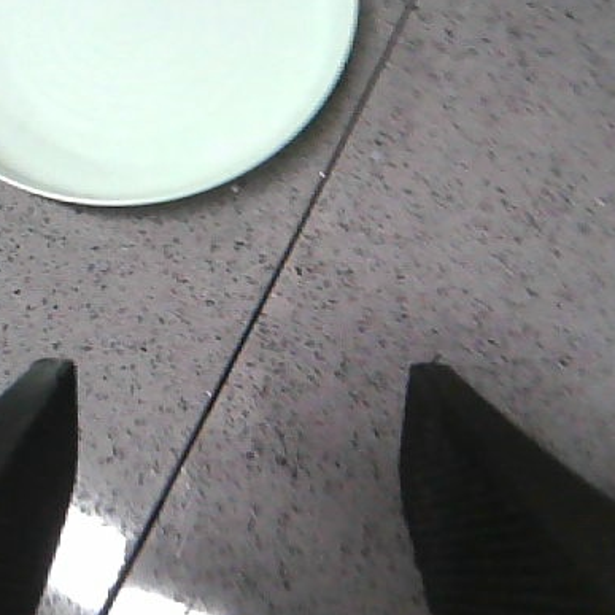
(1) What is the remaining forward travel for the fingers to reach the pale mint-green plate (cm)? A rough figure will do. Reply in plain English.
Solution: Estimated 24 cm.
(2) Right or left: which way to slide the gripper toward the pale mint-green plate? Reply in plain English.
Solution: It's left for the pale mint-green plate.
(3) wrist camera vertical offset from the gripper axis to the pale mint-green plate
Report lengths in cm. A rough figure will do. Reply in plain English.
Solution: You need 3 cm up.
